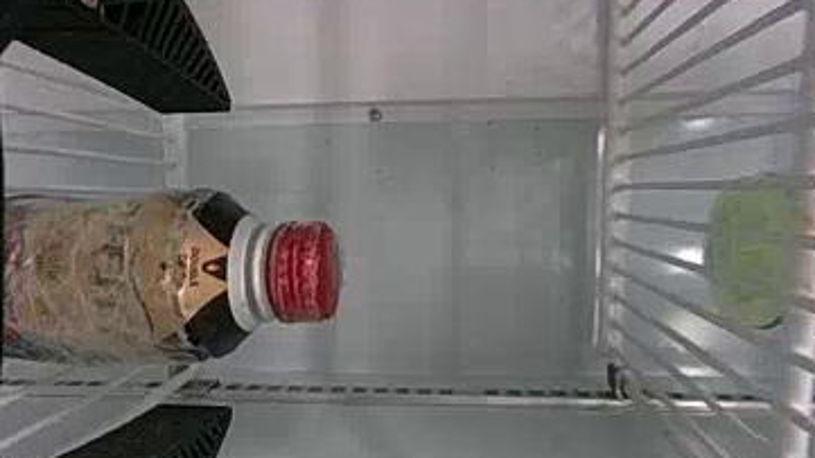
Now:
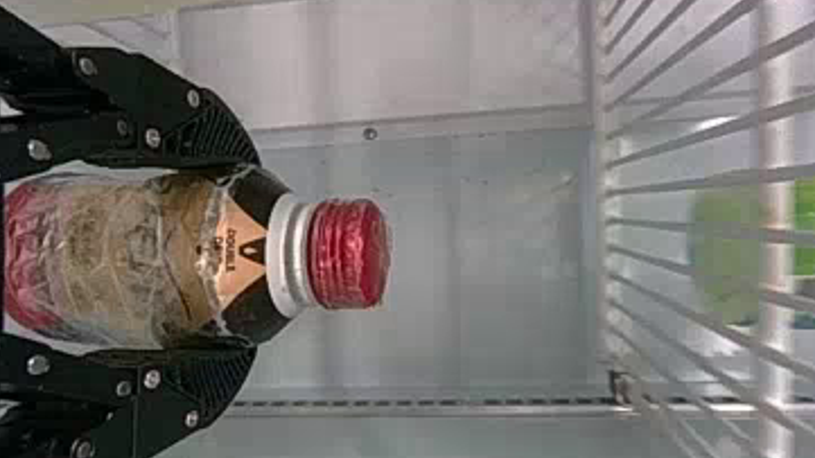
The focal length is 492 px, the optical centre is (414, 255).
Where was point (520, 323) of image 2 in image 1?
[519, 314]
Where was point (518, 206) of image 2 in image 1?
[523, 196]
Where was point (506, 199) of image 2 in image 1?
[512, 189]
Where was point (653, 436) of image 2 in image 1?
[651, 432]
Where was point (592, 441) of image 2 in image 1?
[591, 434]
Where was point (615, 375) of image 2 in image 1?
[614, 369]
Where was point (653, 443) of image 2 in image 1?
[651, 438]
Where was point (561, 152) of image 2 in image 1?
[569, 143]
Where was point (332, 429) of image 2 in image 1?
[329, 416]
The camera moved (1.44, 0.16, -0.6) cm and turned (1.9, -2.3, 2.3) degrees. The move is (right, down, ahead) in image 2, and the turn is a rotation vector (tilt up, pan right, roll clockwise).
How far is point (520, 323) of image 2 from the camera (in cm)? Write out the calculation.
Same point in image 1: (519, 314)
Lens distortion: small
With the camera's turn undone = (519, 314) rotated by (-1.9, 2.3, -2.3) degrees = (543, 327)
Disparity in x = 543 − 520 = 23 px
Pixels from centre = 543 − 414 = 129 px
Depth = (focal length × move right − pixels from centre × move ahead) ÷ disparity = (492 × 1.44 − 129 × (-0.6)) ÷ 23 = (708.48 − (-77.4)) ÷ 23 = 785.88 ÷ 23 = 34.2 cm
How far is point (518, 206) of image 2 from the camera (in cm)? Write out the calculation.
Same point in image 1: (523, 196)
Lens distortion: small
With the camera's turn undone = (523, 196) rotated by (-1.9, 2.3, -2.3) degrees = (541, 207)
Disparity in x = 541 − 518 = 23 px
Pixels from centre = 541 − 414 = 127 px
Depth = (focal length × move right − pixels from centre × move ahead) ÷ disparity = (492 × 1.44 − 127 × (-0.6)) ÷ 23 = (708.48 − (-76.2)) ÷ 23 = 784.68 ÷ 23 = 34.1 cm
